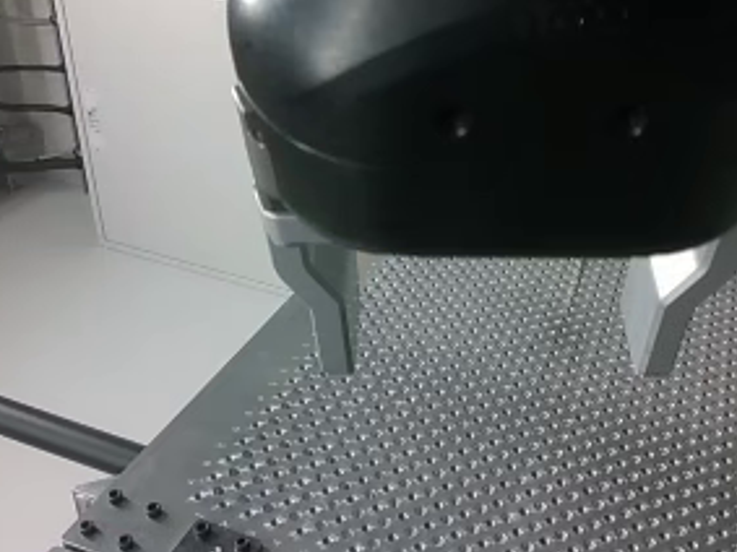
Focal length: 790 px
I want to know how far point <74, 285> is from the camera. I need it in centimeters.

221.0 cm.

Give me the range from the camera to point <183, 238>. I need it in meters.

2.183 m.

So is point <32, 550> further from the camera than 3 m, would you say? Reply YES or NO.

NO.

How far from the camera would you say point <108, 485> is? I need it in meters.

0.584 m.

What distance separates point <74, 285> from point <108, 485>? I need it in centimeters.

173.7 cm.

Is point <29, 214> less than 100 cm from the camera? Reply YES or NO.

NO.

